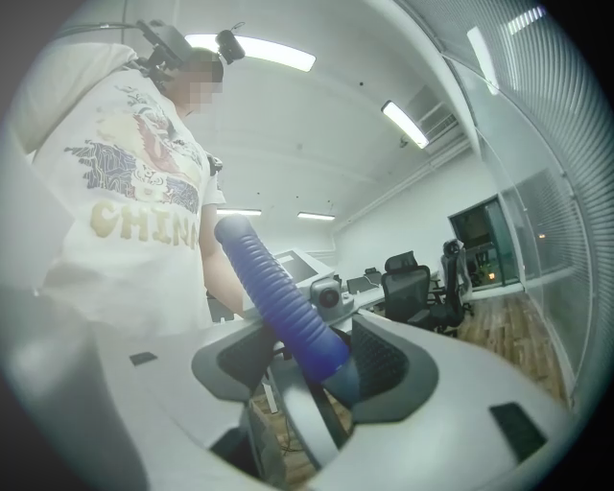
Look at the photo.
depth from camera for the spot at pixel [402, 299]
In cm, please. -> approx. 124 cm
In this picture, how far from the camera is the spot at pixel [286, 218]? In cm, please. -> approx. 544 cm
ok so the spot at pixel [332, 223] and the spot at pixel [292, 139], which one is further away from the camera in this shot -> the spot at pixel [332, 223]
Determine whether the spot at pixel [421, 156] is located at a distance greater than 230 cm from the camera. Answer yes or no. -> yes
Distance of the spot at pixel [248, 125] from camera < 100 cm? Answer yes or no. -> no
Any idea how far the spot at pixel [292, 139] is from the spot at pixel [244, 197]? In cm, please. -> approx. 220 cm
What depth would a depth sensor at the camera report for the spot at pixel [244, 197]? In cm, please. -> approx. 389 cm
